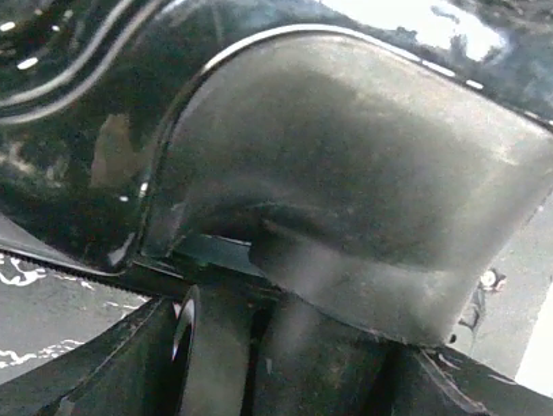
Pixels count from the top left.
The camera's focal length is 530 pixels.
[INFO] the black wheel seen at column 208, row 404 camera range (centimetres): 10.8
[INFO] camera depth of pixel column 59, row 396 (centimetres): 7.7
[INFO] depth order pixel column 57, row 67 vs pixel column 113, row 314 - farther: pixel column 113, row 314
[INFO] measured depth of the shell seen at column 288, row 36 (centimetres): 7.8
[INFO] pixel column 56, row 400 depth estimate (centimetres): 7.5
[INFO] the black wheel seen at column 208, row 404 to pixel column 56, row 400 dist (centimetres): 3.9
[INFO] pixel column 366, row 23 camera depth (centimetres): 7.9
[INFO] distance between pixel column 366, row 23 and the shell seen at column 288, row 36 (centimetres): 1.1
